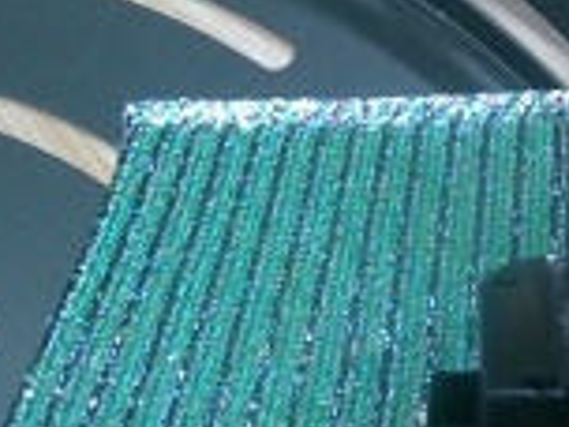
[INFO] 3D dist the spot at pixel (301, 91) to the spot at pixel (507, 50): 1.7 in
[INFO] viewer distance to the sponge at (316, 368): 5.2 in
